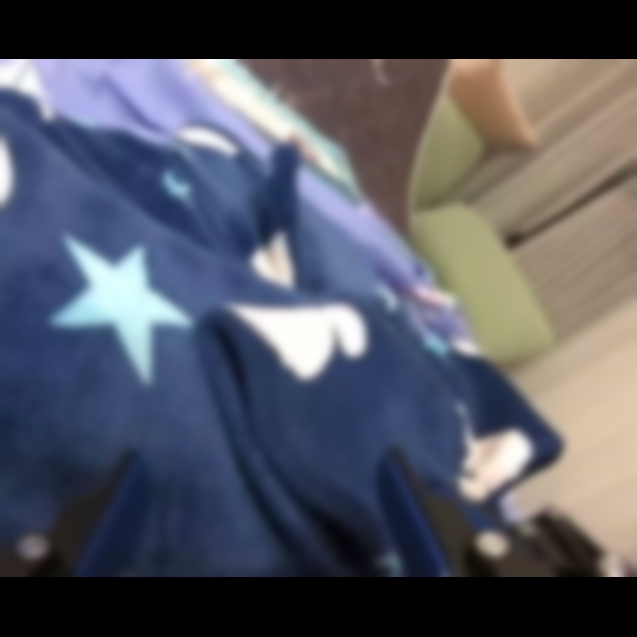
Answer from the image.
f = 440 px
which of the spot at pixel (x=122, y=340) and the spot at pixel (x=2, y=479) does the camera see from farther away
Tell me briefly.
Probably the spot at pixel (x=122, y=340).
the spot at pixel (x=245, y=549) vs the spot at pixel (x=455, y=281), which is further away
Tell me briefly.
Looks like the spot at pixel (x=455, y=281).
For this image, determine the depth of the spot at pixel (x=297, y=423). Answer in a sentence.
Its depth is about 149 millimetres.
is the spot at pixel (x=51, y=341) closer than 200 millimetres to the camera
yes
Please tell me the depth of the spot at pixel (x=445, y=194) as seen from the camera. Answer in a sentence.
That's 1571 millimetres.
